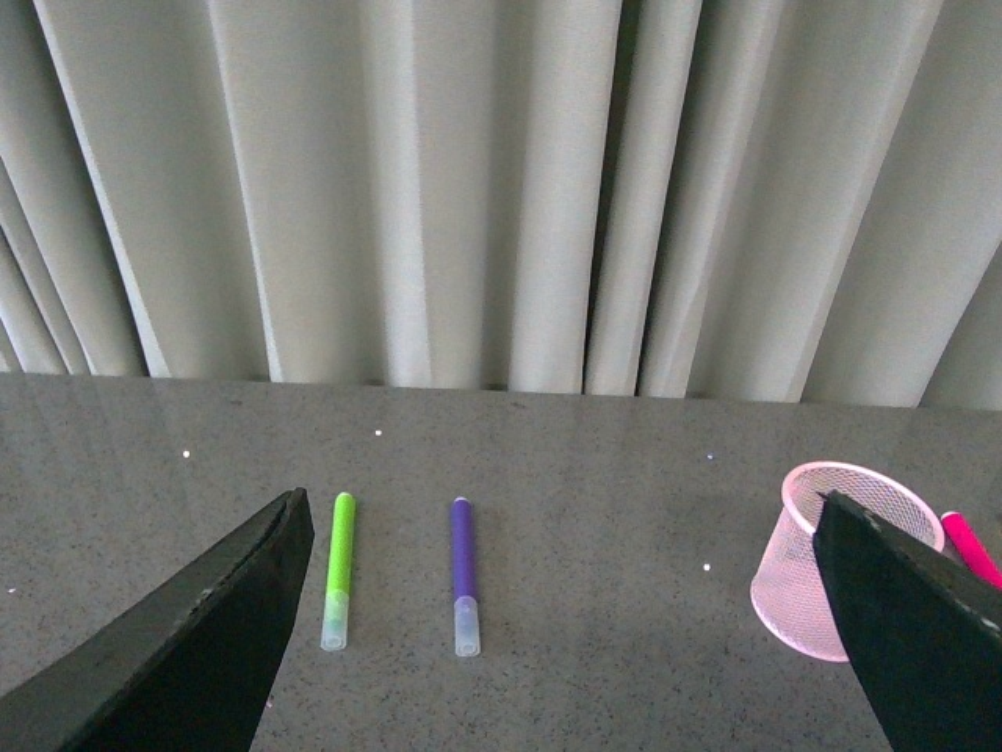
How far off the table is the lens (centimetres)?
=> 35.0 cm
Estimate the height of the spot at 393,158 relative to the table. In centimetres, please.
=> 23.3 cm
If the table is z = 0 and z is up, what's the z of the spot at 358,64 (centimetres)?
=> 30.5 cm
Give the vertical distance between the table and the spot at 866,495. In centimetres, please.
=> 8.5 cm
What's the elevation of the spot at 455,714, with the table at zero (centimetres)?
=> 0.0 cm
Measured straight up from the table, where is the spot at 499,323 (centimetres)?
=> 6.6 cm
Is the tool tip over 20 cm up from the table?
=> Yes
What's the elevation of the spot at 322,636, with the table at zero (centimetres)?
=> 0.0 cm
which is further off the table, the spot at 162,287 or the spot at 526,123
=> The spot at 526,123
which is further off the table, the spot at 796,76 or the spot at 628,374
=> The spot at 796,76
